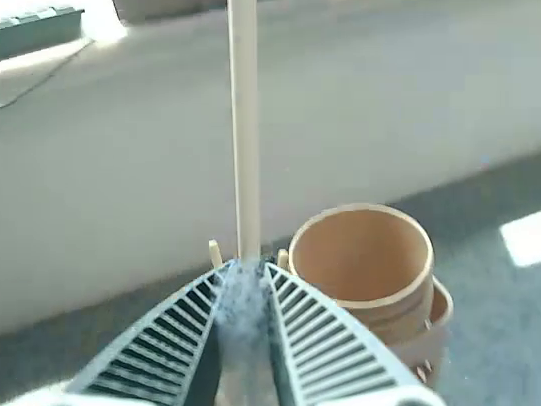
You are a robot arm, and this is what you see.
Measured from the camera, the farther of the point at (x=131, y=70) and the point at (x=316, y=135) is the point at (x=316, y=135).
The point at (x=525, y=341) lies at roughly 41 cm from the camera.
Of the point at (x=194, y=326) and the point at (x=104, y=281), the more distant from the viewpoint is the point at (x=104, y=281).
From the lens, the point at (x=122, y=228) is about 50 cm away.
Along the camera's viewing axis, the point at (x=420, y=211) is 58 cm out.
